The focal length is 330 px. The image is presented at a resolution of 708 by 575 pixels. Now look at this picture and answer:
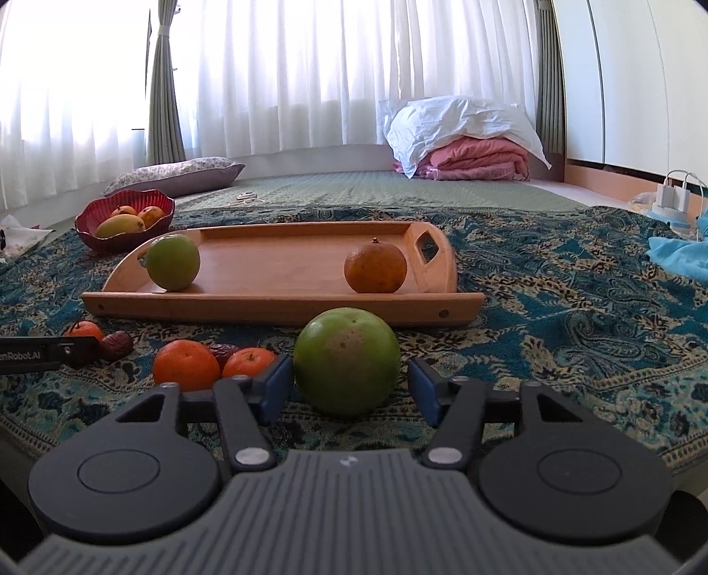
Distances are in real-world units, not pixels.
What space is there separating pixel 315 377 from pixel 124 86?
206.1cm

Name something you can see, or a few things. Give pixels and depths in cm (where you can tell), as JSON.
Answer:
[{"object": "blue cloth", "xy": [682, 257]}, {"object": "charger", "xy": [673, 199]}, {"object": "red bowl", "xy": [124, 215], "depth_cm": 50.9}, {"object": "large green fruit", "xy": [346, 361], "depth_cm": 13.1}, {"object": "green apple", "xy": [173, 262], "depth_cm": 29.1}, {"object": "wooden tray", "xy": [283, 270], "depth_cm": 34.8}]

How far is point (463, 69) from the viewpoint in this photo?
1464mm

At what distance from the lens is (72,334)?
0.188m

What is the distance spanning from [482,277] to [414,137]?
121.1cm

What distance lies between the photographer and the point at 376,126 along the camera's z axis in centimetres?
162.0

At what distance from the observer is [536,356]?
192mm

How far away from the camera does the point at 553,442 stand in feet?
0.179

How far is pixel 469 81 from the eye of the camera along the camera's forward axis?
1.486 metres

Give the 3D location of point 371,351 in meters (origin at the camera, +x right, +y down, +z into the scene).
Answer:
(0.008, 0.028, 0.135)

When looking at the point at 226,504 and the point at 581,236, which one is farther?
the point at 581,236

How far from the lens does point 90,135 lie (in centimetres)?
107.7

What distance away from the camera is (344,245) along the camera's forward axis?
0.423 m

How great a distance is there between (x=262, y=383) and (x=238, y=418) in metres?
0.026

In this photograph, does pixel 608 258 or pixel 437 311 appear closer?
pixel 437 311

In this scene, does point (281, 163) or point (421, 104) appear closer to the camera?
point (421, 104)

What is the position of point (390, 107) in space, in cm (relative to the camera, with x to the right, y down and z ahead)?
(20.5, -91.5, 154.9)

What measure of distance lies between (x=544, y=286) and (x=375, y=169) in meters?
1.565
